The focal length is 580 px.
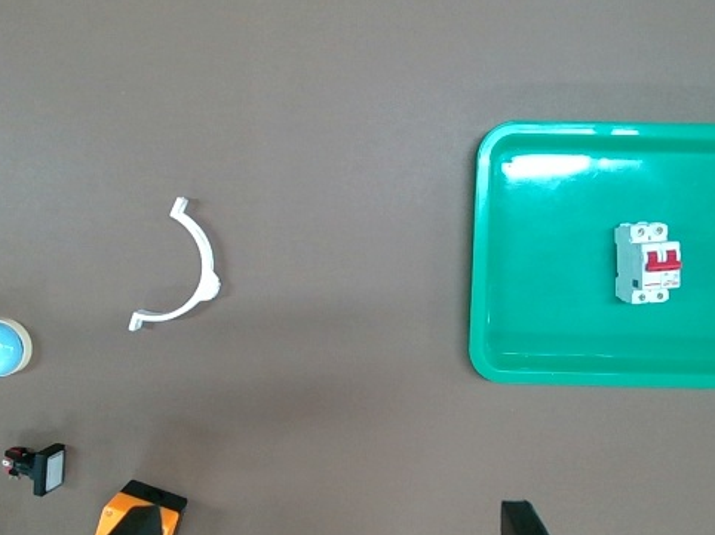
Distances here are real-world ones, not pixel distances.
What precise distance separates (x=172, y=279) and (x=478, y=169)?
341 mm

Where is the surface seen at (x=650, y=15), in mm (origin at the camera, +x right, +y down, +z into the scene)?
(289, -248, 572)

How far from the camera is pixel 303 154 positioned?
1.981 ft

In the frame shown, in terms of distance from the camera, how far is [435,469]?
62.6 cm

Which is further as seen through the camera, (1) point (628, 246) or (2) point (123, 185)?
(2) point (123, 185)

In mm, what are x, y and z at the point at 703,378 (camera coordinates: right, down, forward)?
(358, 115, 576)

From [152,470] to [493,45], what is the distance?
1.936ft

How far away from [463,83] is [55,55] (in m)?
0.420

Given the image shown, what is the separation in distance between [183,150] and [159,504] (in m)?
0.387

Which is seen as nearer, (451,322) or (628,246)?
(628,246)

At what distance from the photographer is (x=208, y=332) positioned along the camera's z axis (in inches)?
24.68

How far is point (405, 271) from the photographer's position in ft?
1.997

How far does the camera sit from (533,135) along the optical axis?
569 millimetres

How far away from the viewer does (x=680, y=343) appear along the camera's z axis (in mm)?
597

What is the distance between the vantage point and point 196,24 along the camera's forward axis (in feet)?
1.963

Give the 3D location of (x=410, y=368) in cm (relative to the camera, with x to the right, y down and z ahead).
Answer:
(5.7, 11.0, 61.7)

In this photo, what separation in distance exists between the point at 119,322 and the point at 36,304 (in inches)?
3.73

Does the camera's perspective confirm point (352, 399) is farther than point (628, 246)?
Yes

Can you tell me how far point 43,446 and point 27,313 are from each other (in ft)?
0.512

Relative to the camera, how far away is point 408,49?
0.589 m

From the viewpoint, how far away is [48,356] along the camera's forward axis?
2.100ft
